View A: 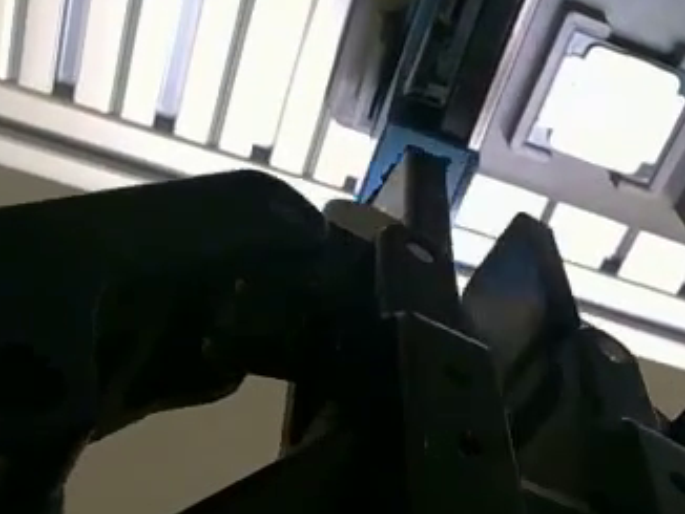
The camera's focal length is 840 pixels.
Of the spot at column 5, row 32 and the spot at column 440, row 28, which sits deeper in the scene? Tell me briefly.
I'd go with the spot at column 5, row 32.
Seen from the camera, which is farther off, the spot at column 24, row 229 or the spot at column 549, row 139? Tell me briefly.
The spot at column 549, row 139 is further.
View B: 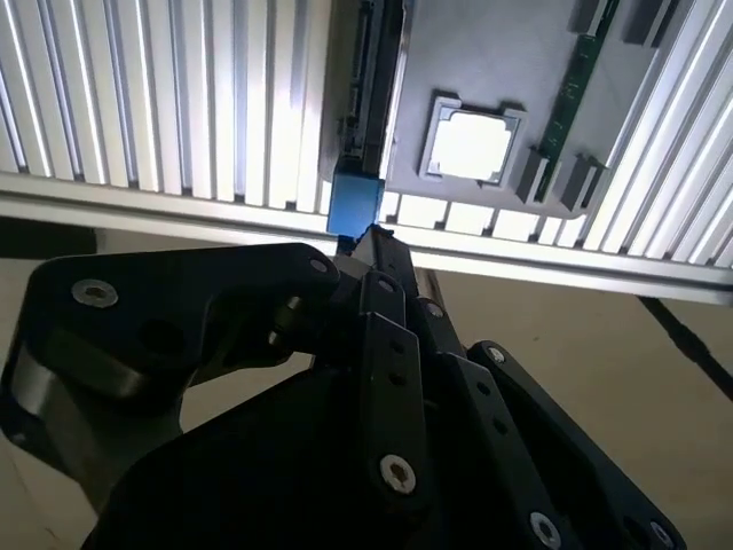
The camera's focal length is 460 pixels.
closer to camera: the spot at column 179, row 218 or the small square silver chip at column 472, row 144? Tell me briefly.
The small square silver chip at column 472, row 144 is nearer the lens.
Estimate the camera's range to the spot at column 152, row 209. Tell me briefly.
It's about 36.5 centimeters away.
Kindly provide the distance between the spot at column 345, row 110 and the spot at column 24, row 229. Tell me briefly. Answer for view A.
roughly 25.1 centimeters
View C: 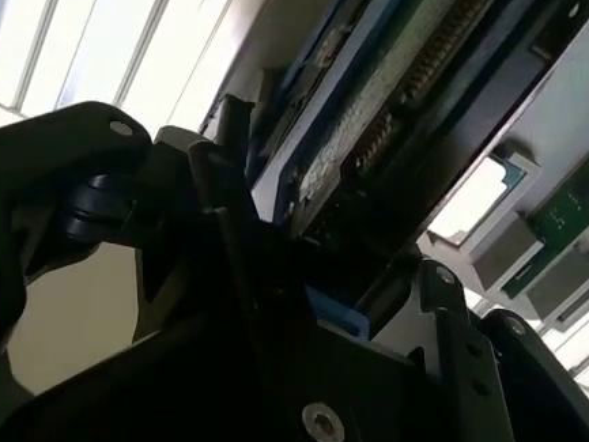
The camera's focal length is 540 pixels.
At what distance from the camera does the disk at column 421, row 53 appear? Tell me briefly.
It's 8.0 centimeters away.
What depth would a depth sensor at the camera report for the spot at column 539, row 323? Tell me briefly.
It's 30.6 centimeters away.
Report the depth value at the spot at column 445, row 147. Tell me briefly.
I'd estimate 8.3 centimeters.
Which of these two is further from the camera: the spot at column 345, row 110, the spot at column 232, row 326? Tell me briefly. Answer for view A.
Farther: the spot at column 345, row 110
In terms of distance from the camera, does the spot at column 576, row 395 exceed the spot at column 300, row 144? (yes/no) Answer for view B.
yes
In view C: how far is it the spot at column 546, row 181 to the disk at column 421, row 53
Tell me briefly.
Best guess: 19.5 centimeters.
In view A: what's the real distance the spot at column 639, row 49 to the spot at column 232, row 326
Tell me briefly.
About 25.0 centimeters.
